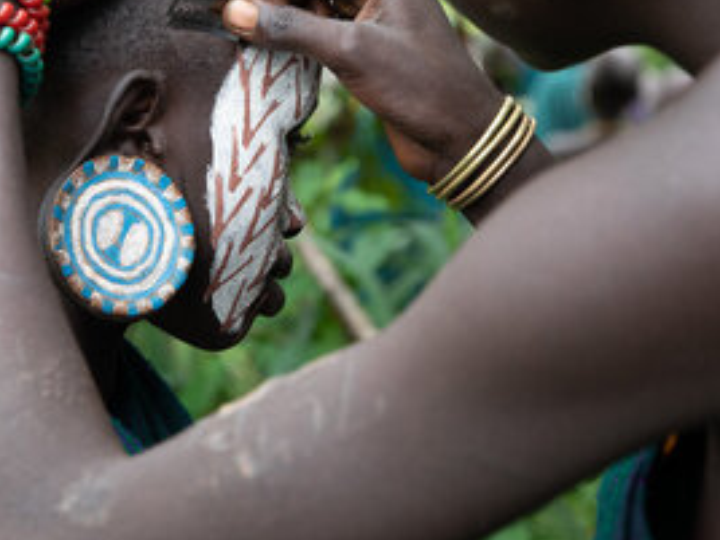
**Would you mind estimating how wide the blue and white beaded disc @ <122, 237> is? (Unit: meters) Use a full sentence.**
Side to side, the width of the blue and white beaded disc @ <122, 237> is about 0.07 m.

